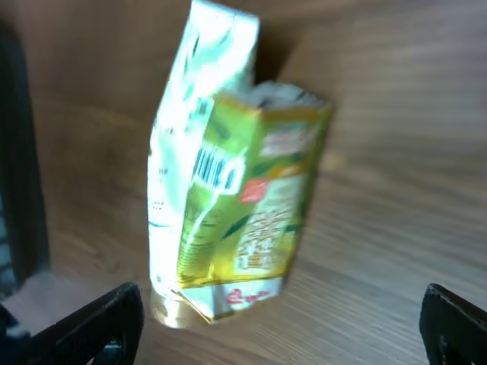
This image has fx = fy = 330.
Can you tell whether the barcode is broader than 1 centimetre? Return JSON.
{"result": true}
